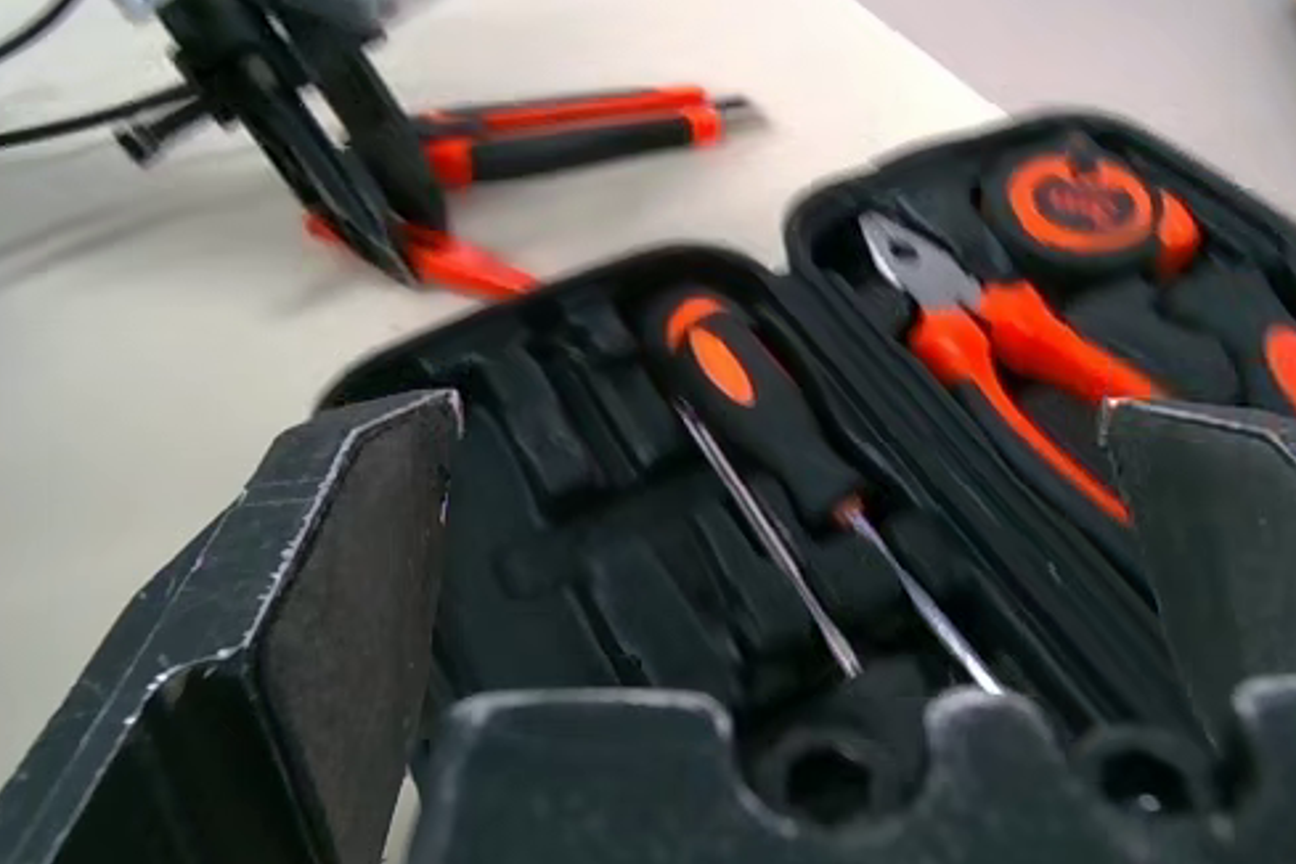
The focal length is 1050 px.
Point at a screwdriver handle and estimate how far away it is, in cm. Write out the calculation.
Position in the image: (722, 367)
Edge pixels: (716, 436), (793, 379)
Apparent span = √((793 − 716)² + (436 − 379)²) = 96 px
Real span ≈ 2.7 cm
Distance = focal length × real span / apparent span = 1050 × 2.7 / 96 = 29.5 cm
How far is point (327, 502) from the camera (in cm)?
7.0
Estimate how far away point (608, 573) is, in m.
0.250
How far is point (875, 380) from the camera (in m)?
0.287
